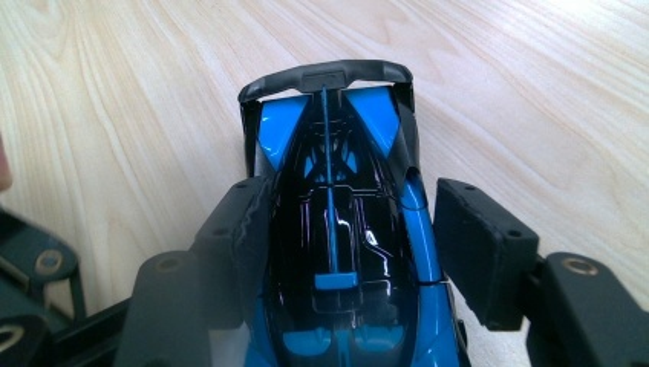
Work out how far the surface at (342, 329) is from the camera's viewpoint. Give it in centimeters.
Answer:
Its depth is about 7.6 cm.
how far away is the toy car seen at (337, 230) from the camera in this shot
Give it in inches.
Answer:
The toy car seen at (337, 230) sits about 3.3 in away.
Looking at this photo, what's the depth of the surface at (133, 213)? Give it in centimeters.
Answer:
That's 15.0 cm.
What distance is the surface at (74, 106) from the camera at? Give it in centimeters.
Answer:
I'd estimate 19.0 cm.
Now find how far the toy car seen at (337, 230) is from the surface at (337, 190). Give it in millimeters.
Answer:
About 11 mm, straight-line.
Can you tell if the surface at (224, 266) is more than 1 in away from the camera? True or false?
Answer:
True
